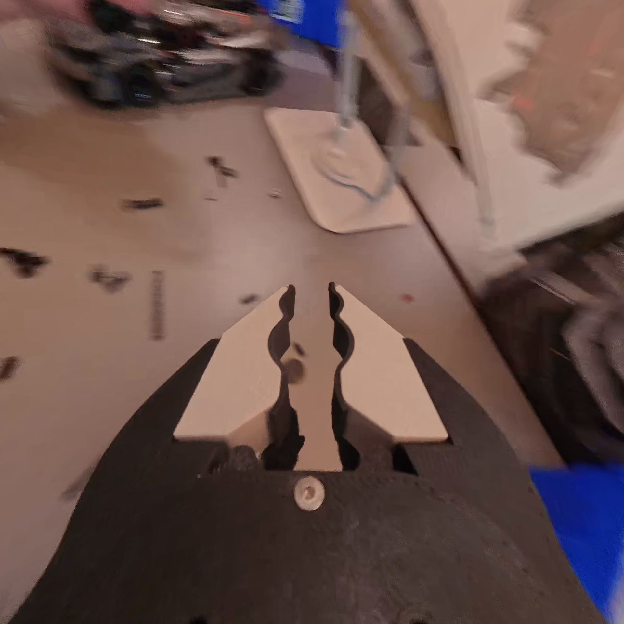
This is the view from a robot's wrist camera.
Looking through the camera, the point at (375, 340) is about 0.09 m away.
Looking through the camera, the point at (97, 73) is about 0.27 m away.
Looking through the camera, the point at (82, 244) is about 0.24 m away.
Looking through the camera, the point at (378, 165) is about 0.41 m away.
Looking through the camera, the point at (64, 344) is about 0.21 m away.
Looking through the camera, the point at (87, 406) is about 0.20 m away.
The point at (156, 78) is at a depth of 0.30 m.
